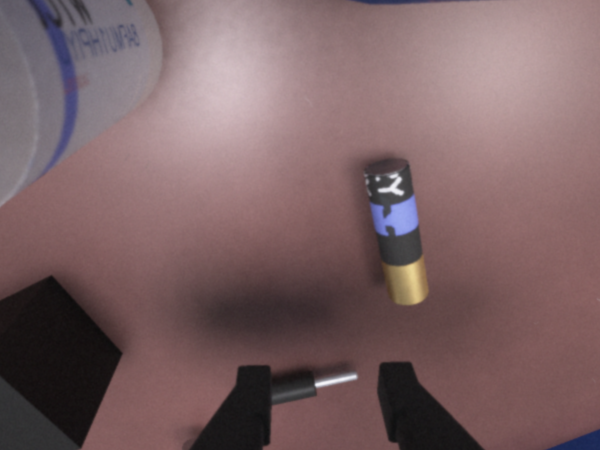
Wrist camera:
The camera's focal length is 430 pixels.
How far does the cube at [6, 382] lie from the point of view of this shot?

About 12.1 cm.

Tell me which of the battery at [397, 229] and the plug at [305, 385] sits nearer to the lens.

The battery.

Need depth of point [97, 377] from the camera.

About 15.4 cm.

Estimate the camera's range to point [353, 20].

About 12.3 cm.

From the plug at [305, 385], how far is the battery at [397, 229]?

About 7.8 cm.

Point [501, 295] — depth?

About 17.0 cm.

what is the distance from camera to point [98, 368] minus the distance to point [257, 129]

About 2.0 cm.

